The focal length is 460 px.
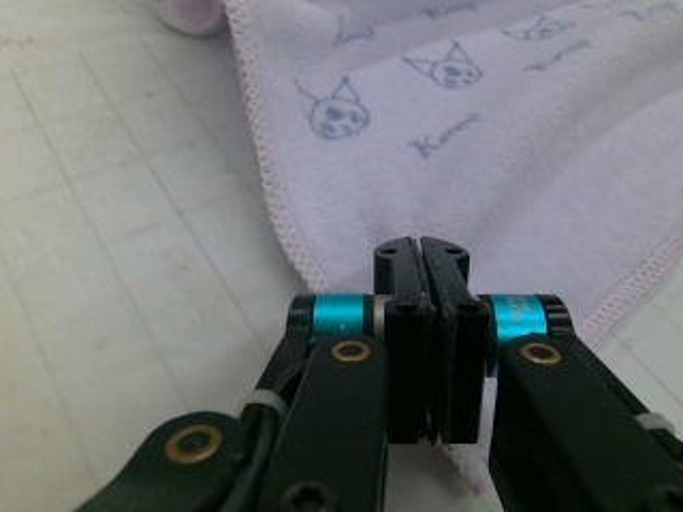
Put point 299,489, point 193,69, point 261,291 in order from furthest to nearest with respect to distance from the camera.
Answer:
point 193,69, point 261,291, point 299,489

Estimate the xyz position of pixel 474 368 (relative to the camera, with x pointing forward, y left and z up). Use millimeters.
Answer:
(74, -22, -18)

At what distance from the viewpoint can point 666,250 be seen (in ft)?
0.45

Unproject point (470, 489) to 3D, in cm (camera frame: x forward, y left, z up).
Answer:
(9.1, -2.6, -4.7)

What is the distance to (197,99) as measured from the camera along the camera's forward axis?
151mm

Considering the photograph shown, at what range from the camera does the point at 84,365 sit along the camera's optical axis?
10.2 centimetres

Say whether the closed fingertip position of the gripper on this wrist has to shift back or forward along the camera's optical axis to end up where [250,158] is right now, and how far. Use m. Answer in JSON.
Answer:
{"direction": "forward", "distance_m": 0.024}

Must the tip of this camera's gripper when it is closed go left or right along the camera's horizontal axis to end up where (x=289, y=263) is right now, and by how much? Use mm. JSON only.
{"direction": "left", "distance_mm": 29}

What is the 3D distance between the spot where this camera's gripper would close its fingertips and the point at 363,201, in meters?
0.03

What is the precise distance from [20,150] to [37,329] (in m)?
0.06

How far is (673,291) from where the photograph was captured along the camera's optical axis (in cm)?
13.2

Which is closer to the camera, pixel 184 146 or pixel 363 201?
pixel 363 201

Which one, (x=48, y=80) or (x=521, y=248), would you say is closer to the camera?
(x=521, y=248)

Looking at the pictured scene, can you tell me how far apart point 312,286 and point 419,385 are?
0.113 feet

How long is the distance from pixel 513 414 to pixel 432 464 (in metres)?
0.03

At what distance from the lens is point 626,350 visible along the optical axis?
11.8 cm

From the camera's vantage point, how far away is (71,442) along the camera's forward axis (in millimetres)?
94

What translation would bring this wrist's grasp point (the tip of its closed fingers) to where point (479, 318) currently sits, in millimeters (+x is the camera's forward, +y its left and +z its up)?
(-39, -5, -3)

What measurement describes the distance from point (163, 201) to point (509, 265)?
9.4 centimetres

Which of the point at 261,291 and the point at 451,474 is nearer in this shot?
the point at 451,474

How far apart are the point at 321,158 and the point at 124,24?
0.324 feet

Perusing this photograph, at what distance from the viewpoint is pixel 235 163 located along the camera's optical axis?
0.14 m

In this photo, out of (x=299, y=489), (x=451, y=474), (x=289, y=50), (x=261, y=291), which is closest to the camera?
(x=299, y=489)

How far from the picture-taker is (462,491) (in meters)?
0.09

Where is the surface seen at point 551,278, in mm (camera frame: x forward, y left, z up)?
(118, -55, -6)

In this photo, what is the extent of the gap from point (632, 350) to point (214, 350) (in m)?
0.11

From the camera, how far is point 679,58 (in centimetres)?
19.2
